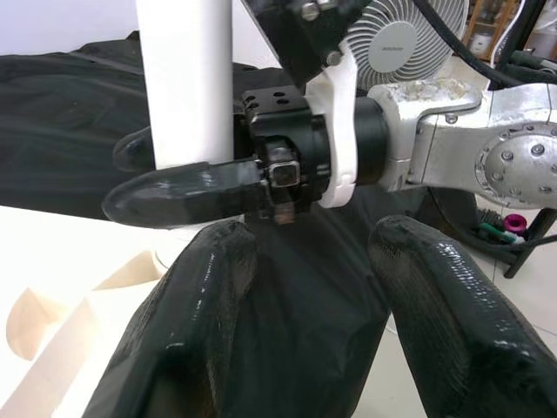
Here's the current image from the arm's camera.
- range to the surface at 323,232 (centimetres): 31
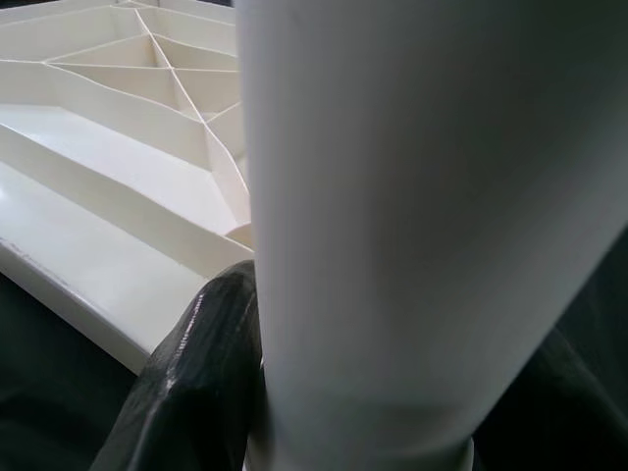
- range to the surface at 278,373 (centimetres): 6
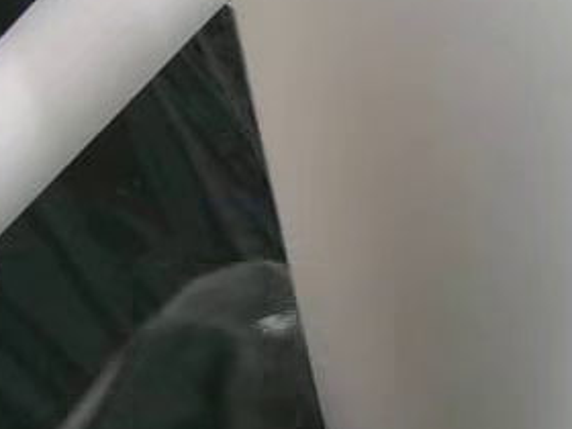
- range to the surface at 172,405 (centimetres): 6
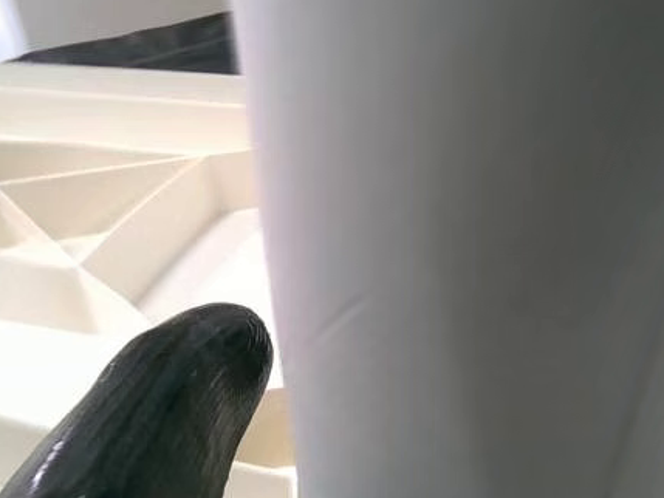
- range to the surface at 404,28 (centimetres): 4
